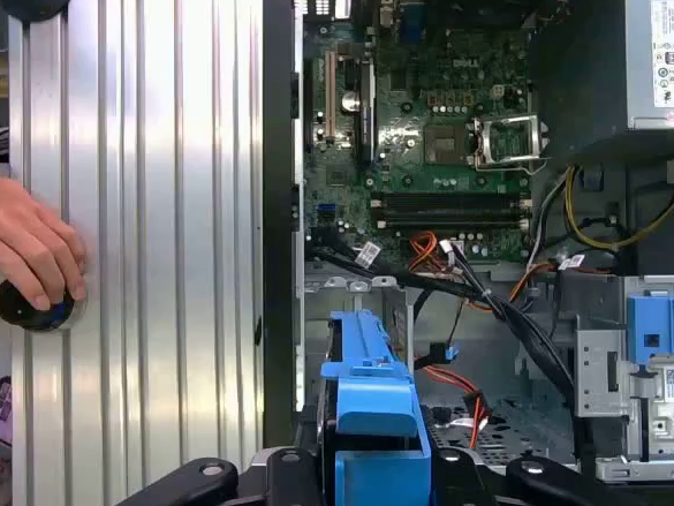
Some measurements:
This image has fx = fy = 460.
depth reading for the spot at (463, 201): 45.5 cm
estimated depth of the spot at (4, 304): 41.7 cm
the spot at (221, 240) to the spot at (4, 304) dist: 20.7 cm
the spot at (221, 240) depth (from camera): 47.4 cm
straight-line distance the spot at (135, 390) to the spot at (654, 75): 53.3 cm
greater camera distance (the spot at (654, 75), the spot at (203, 220)): the spot at (203, 220)
